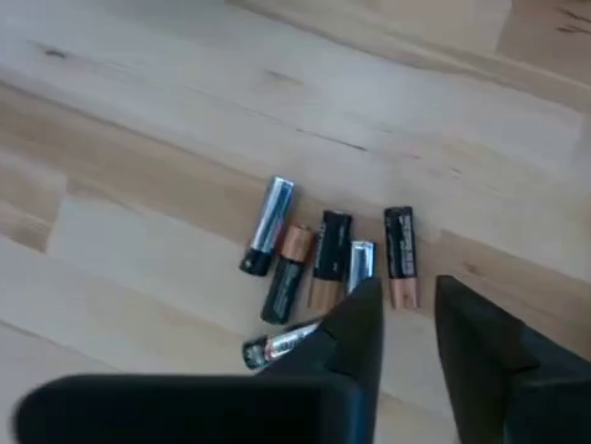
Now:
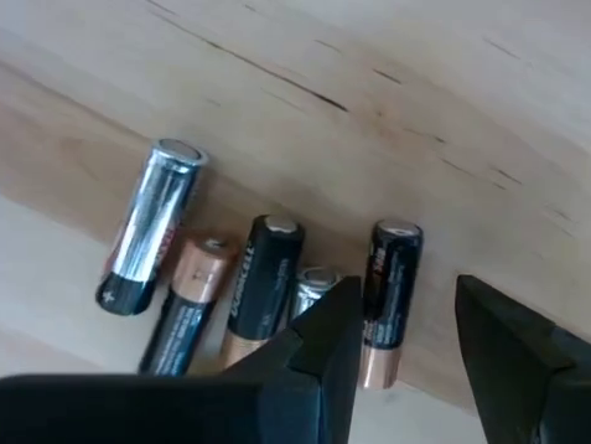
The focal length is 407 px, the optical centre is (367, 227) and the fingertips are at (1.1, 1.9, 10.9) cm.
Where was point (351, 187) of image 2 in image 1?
[374, 190]
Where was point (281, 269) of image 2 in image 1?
[341, 233]
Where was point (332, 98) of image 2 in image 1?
[359, 145]
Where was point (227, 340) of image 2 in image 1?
[313, 283]
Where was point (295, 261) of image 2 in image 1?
[348, 229]
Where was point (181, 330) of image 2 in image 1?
[288, 279]
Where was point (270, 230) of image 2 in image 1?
[334, 212]
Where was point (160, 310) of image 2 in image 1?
[275, 270]
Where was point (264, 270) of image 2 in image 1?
[332, 234]
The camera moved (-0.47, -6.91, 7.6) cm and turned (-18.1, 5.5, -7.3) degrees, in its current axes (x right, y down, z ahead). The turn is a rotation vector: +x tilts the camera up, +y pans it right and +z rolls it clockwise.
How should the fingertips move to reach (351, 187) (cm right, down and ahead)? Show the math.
Match in image 1: (374, 190)
Lens distortion: small
Corrected for the turn = (374, 190) rotated by (18.1, -5.5, 7.3) degrees = (347, 50)
Disparity in y = 50 − 187 = -137 px
Pixels from centre = 50 − 227 = -177 px
Depth = (focal length × move down − pixels from centre × move ahead) ÷ disparity = (407 × (-6.91) − (-177) × 7.6) ÷ (-137) = (-2812.37 − (-1345.2)) ÷ (-137) = -1467.17 ÷ (-137) = 10.7 cm
Right of the camera = (x − centre x) × depth ÷ focal length = (351 − 367) × 10.7 ÷ 407 = -0.4 cm
Down from the camera = (y − centre y) × depth ÷ focal length = (187 − 227) × 10.7 ÷ 407 = -1.1 cm
Offset = (right, down, depth) − fingertips = (-0.4, -1.1, 10.7) − (1.1, 1.9, 10.9) = (-1.5, -3.0, -0.2) cm
Between the fingers? no
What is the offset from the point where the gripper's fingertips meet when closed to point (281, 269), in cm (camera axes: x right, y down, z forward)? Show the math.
Match in image 1: (341, 233)
Lens distortion: small
Corrected for the turn = (341, 233) rotated by (18.1, -5.5, 7.3) degrees = (307, 94)
Disparity in y = 94 − 269 = -175 px
Pixels from centre = 94 − 227 = -133 px
Depth = (focal length × move down − pixels from centre × move ahead) ÷ disparity = (407 × (-6.91) − (-133) × 7.6) ÷ (-175) = (-2812.37 − (-1010.8)) ÷ (-175) = -1801.57 ÷ (-175) = 10.3 cm
Right of the camera = (x − centre x) × depth ÷ focal length = (281 − 367) × 10.3 ÷ 407 = -2.2 cm
Down from the camera = (y − centre y) × depth ÷ focal length = (269 − 227) × 10.3 ÷ 407 = 1.1 cm
Offset = (right, down, depth) − fingertips = (-2.2, 1.1, 10.3) − (1.1, 1.9, 10.9) = (-3.3, -0.8, -0.6) cm
Between the fingers? maybe
